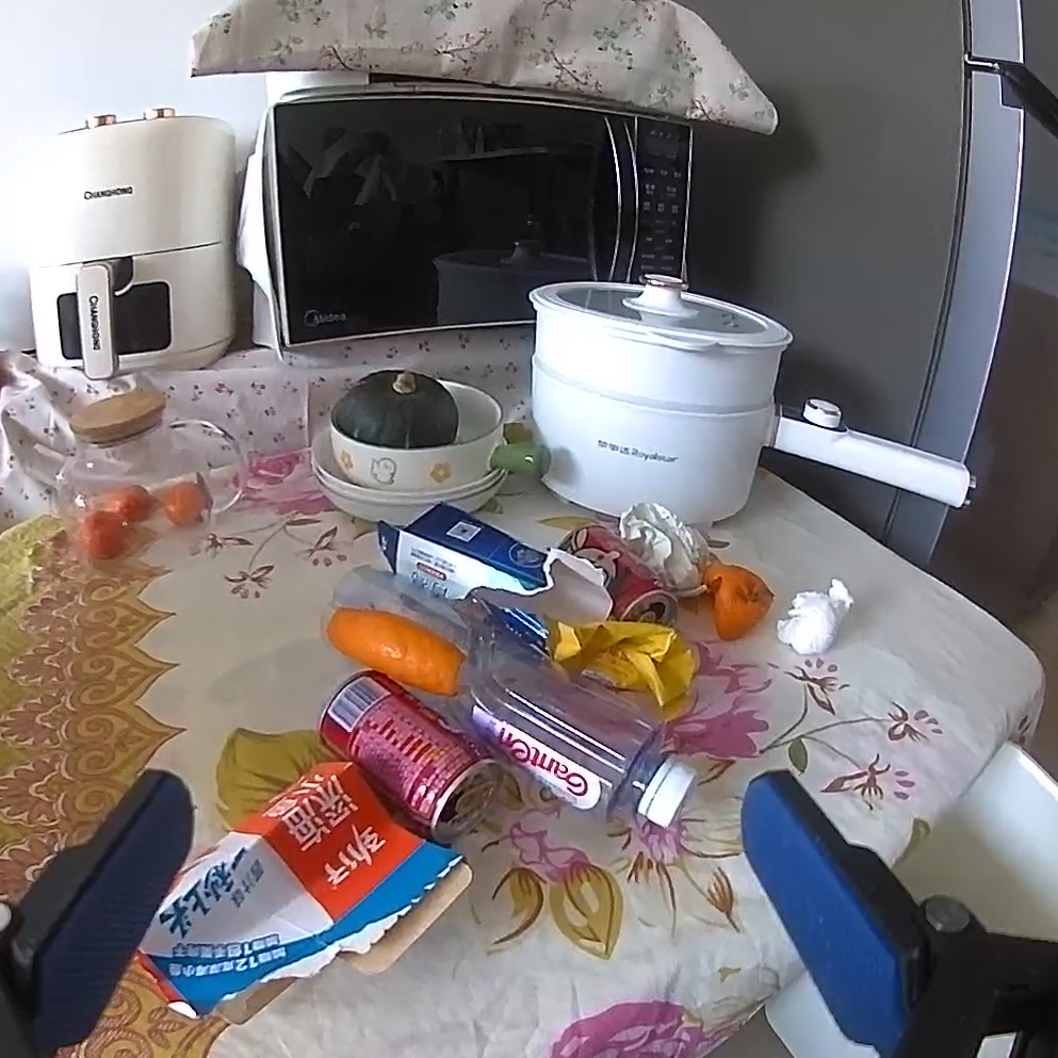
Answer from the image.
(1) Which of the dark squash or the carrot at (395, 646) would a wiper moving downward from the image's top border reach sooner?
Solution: The dark squash
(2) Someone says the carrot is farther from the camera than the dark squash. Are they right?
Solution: No
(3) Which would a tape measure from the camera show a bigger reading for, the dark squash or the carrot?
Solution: The dark squash
